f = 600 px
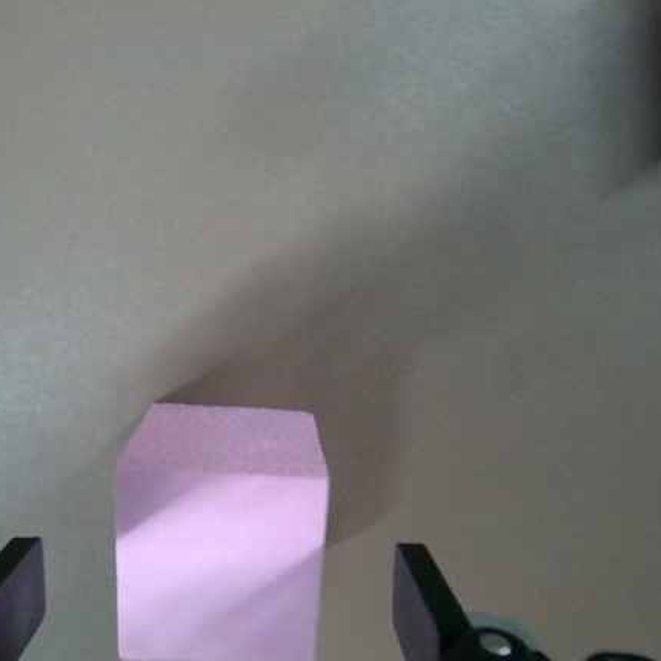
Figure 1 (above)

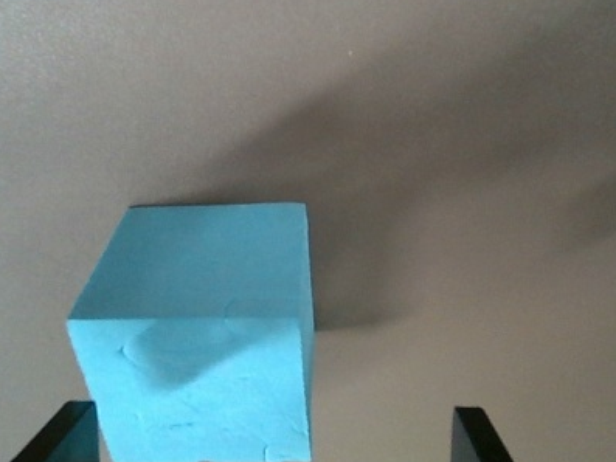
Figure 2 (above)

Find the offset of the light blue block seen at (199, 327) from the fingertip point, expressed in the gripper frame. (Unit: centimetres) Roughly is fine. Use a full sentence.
Relative to the gripper's fingertips, the light blue block seen at (199, 327) is positioned 2 cm to the left, 3 cm up and 1 cm back.
